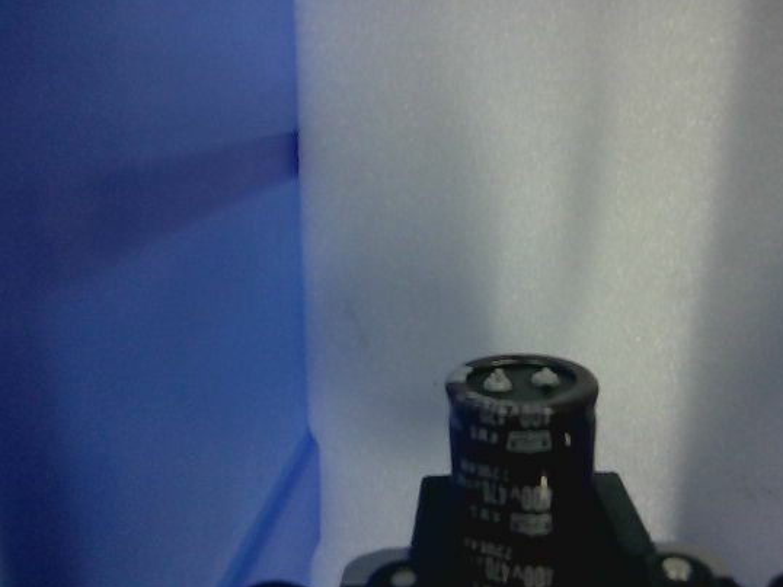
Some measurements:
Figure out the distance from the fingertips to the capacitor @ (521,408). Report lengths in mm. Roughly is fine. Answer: 49
